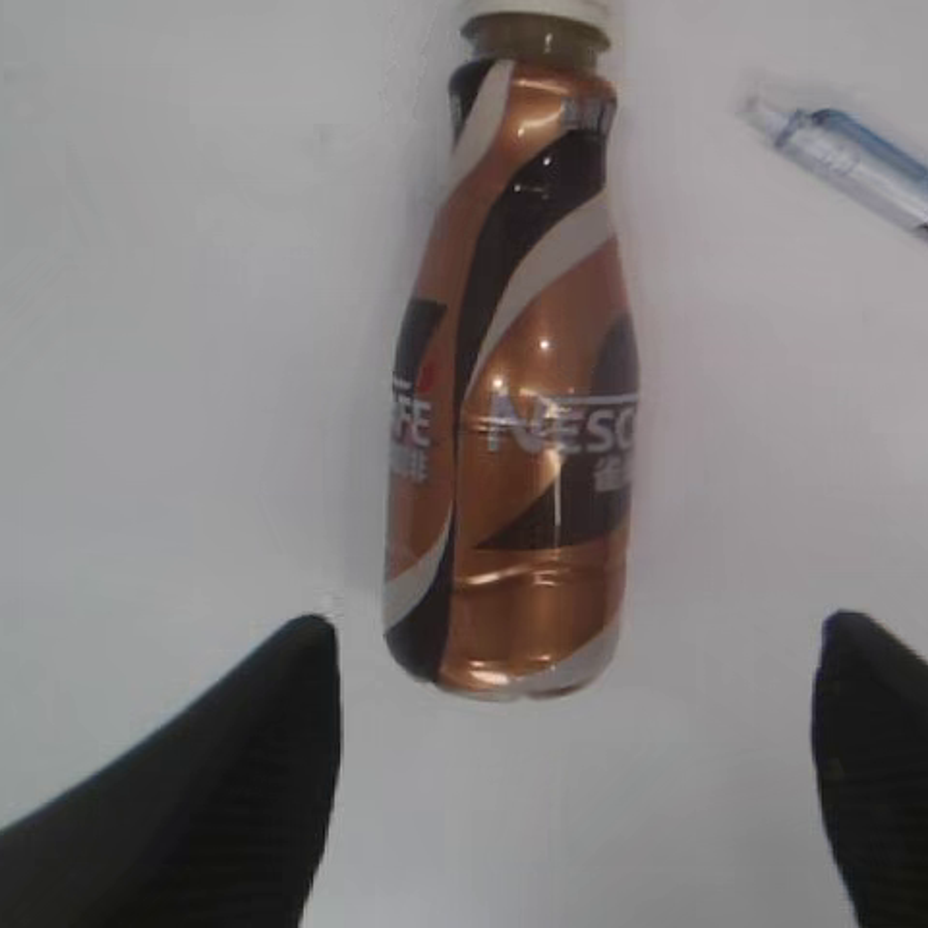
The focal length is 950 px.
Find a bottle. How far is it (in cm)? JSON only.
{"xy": [515, 366], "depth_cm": 19.7}
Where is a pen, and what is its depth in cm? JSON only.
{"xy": [824, 144], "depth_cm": 23.8}
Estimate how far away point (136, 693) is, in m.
0.263
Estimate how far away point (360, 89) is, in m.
0.235
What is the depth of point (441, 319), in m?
0.202
